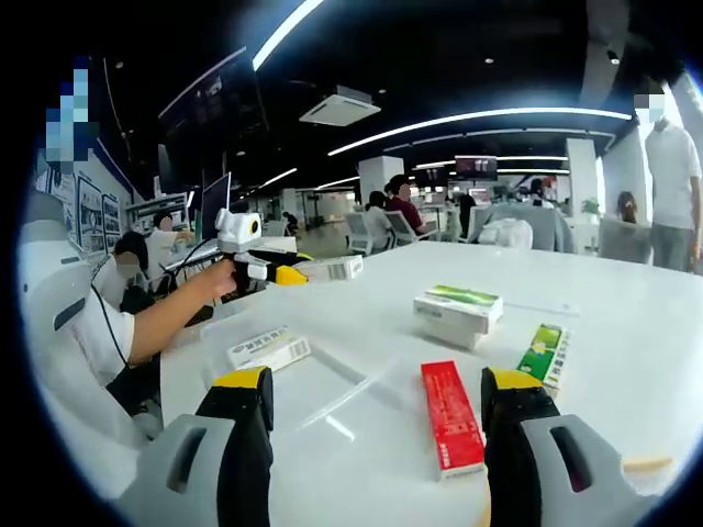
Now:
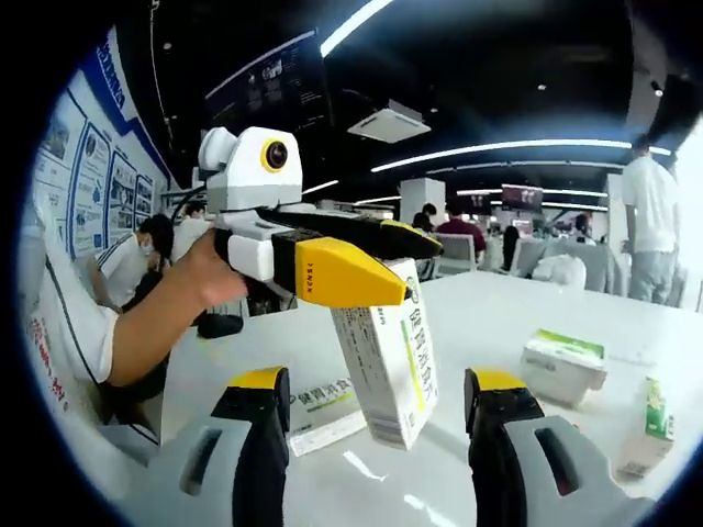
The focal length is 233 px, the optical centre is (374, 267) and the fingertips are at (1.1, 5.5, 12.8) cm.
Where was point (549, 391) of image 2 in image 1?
[442, 335]
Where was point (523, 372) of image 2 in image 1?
[415, 319]
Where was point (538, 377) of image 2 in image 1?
[427, 322]
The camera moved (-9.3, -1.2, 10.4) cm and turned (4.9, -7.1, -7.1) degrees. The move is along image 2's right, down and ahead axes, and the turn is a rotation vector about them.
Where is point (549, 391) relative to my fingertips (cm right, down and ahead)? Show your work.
Match in image 1: (442, 335)
Lens distortion: too large to triangulate
Estimated depth ≈ 19.8 cm
Right of the camera ≈ 22.0 cm
Down from the camera ≈ 15.6 cm
Offset = (right, down, depth) - fingertips = (22.0, 15.6, 19.8) - (1.1, 5.5, 12.8) = (20.9, 10.1, 7.0) cm
Between the fingers? no
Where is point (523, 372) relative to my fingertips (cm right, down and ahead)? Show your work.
Match in image 1: (415, 319)
Lens distortion: too large to triangulate
Estimated depth ≈ 23.2 cm
Right of the camera ≈ 19.1 cm
Down from the camera ≈ 13.6 cm
Offset = (right, down, depth) - fingertips = (19.1, 13.6, 23.2) - (1.1, 5.5, 12.8) = (18.0, 8.1, 10.4) cm
Between the fingers? no
